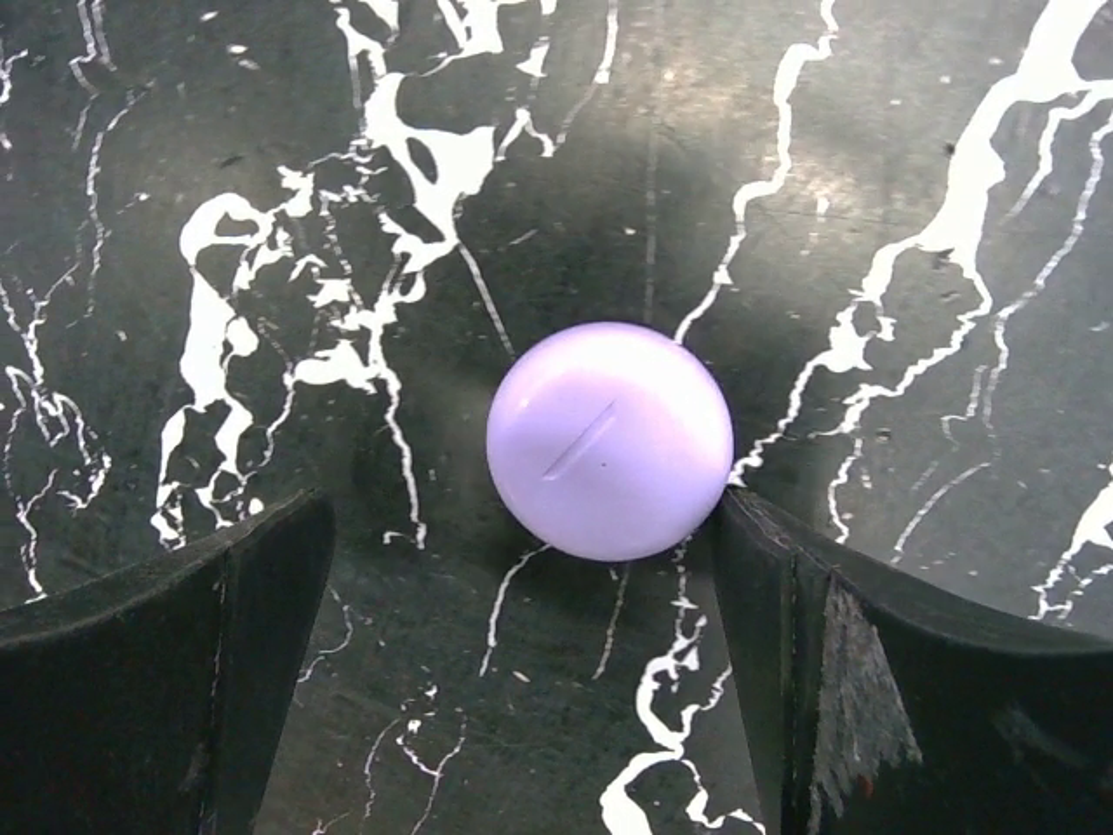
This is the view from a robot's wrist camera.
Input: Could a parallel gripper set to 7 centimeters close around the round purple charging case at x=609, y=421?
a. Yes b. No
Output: a. Yes
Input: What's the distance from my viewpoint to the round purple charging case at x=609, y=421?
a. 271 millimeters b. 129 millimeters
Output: b. 129 millimeters
